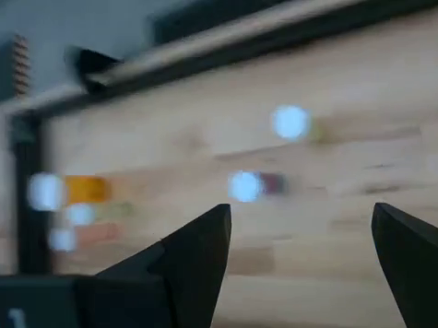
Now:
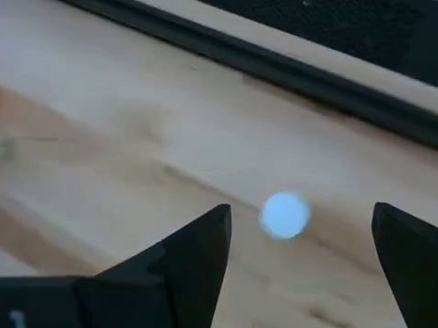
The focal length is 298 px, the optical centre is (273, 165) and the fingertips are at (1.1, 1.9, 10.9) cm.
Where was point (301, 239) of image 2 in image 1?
[326, 144]
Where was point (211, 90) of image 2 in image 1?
[220, 89]
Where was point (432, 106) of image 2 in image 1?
out of view
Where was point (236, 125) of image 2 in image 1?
[246, 100]
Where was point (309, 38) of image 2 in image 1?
[247, 12]
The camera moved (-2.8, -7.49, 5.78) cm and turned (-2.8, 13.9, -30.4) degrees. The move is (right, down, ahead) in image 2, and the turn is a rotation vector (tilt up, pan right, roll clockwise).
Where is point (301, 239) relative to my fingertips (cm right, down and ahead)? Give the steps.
Same point in image 1: (326, 144)
Lens distortion: small
Without the rotation = (326, 144) rotated by (2.8, -13.9, 30.4) degrees = (264, 141)
Shift in y = 141 − 239 = -98 px
Pixels from centre = 141 − 165 = -24 px
Depth = (focal length × move down − pixels from centre × move ahead) / shift = (298 × (-7.49) − (-24) × 5.78) / (-98) = (-2232.02 − (-138.72)) / (-98) = -2093.3 / (-98) = 21.4 cm
Right of the camera = (x − centre x) × depth / focal length = (301 − 273) × 21.4 / 298 = 2.0 cm
Down from the camera = (y − centre y) × depth / focal length = (239 − 165) × 21.4 / 298 = 5.3 cm
Offset = (right, down, depth) − fingertips = (2.0, 5.3, 21.4) − (1.1, 1.9, 10.9) = (0.9, 3.4, 10.5) cm
Between the fingers? no
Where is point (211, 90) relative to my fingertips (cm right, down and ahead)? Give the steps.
Same point in image 1: (220, 89)
Lens distortion: small
Without the rotation = (220, 89) rotated by (2.8, -13.9, 30.4) degrees = (198, 32)
Shift in y = 32 − 90 = -58 px
Pixels from centre = 32 − 165 = -133 px
Depth = (focal length × move down − pixels from centre × move ahead) / shift = (298 × (-7.49) − (-133) × 5.78) / (-58) = (-2232.02 − (-768.74)) / (-58) = -1463.28 / (-58) = 25.2 cm
Right of the camera = (x − centre x) × depth / focal length = (211 − 273) × 25.2 / 298 = -5.2 cm
Down from the camera = (y − centre y) × depth / focal length = (90 − 165) × 25.2 / 298 = -6.3 cm
Offset = (right, down, depth) − fingertips = (-5.2, -6.3, 25.2) − (1.1, 1.9, 10.9) = (-6.3, -8.2, 14.3) cm
Between the fingers? no
